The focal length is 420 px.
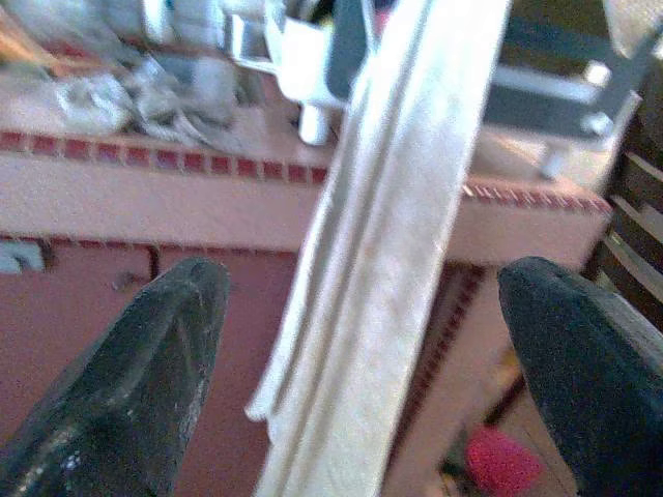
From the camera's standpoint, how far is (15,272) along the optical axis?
1.239 feet

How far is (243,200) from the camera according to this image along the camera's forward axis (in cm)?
33.4

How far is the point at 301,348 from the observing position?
0.392 meters

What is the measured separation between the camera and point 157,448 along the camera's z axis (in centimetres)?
6.3

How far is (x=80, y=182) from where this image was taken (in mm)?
302

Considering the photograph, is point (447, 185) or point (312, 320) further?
point (312, 320)

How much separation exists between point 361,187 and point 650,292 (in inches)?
24.46

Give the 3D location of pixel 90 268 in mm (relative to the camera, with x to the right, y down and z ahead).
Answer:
(-227, 24, 390)

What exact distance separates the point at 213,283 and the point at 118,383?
3.3 cm

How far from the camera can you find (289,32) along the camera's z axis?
1.108 feet

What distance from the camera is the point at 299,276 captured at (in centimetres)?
36.0

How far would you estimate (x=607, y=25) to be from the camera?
30.9 cm

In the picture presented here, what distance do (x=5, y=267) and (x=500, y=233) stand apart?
456 millimetres

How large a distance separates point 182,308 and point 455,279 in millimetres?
422

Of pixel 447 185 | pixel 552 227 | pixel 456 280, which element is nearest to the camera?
pixel 447 185

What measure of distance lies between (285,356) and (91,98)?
0.281m

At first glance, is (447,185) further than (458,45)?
Yes

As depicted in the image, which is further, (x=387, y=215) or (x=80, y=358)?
(x=387, y=215)

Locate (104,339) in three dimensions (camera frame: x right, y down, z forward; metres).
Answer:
(-0.034, 0.015, 0.063)

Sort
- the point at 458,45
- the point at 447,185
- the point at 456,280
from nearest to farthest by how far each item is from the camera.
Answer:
1. the point at 458,45
2. the point at 447,185
3. the point at 456,280

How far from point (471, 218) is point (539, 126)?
109mm

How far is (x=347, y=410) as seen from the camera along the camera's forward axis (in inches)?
16.40

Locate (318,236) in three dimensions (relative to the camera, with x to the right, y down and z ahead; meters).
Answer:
(-0.010, -0.005, 0.336)
